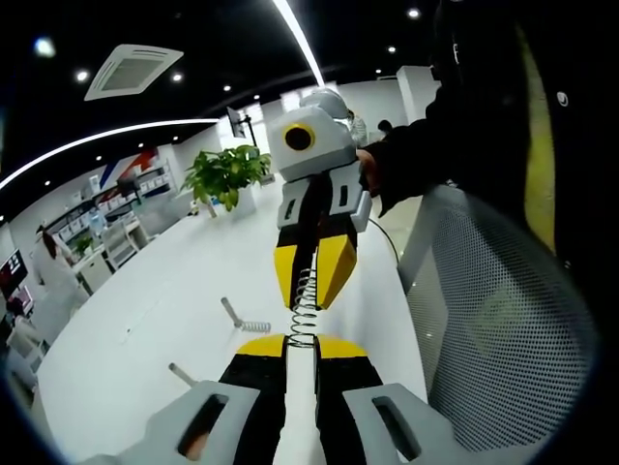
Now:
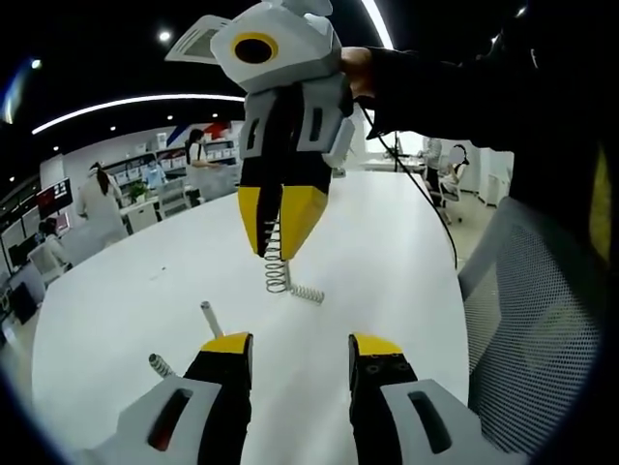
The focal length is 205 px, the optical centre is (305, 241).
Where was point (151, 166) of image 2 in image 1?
[92, 212]
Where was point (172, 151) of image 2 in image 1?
[107, 192]
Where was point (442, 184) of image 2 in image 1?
hidden
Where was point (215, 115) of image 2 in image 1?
[141, 145]
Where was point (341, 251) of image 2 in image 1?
hidden
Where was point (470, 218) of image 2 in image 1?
hidden
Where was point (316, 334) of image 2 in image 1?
hidden
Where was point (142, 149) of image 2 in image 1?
[78, 198]
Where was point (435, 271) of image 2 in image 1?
[372, 270]
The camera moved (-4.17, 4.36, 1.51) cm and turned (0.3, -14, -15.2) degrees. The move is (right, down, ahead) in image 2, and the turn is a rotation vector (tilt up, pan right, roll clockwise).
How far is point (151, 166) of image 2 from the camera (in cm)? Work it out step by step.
In image 1: (92, 212)
Lens distortion: too large to triangulate
Estimated depth ~ 382.3 cm
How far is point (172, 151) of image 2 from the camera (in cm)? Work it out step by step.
In image 1: (107, 192)
Lens distortion: too large to triangulate
Estimated depth ~ 426.0 cm
